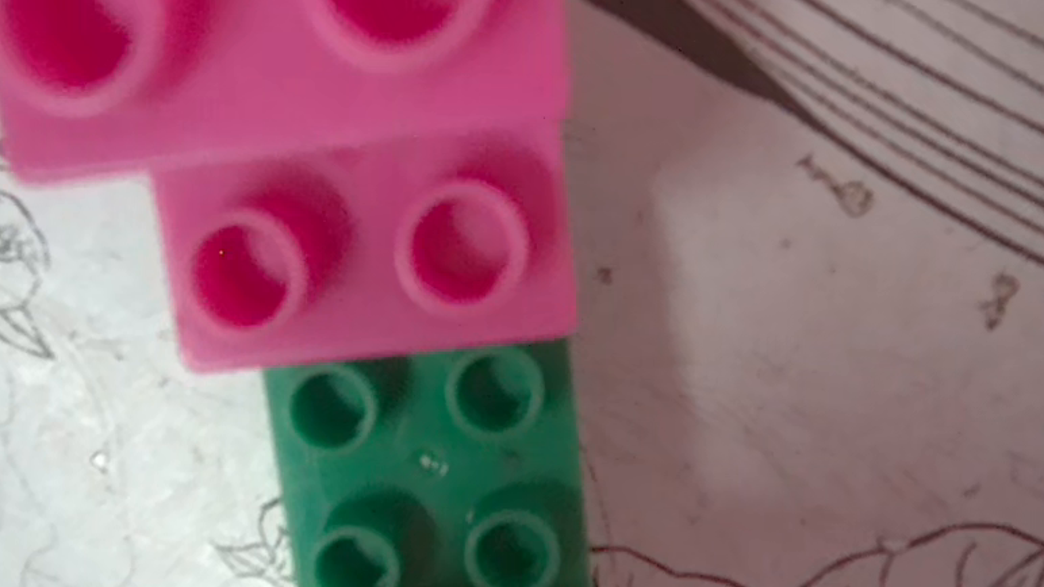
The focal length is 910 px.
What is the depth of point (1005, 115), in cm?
10.2
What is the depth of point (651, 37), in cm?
10.2
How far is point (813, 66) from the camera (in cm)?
10.2
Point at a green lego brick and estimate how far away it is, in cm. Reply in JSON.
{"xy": [429, 451], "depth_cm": 8.8}
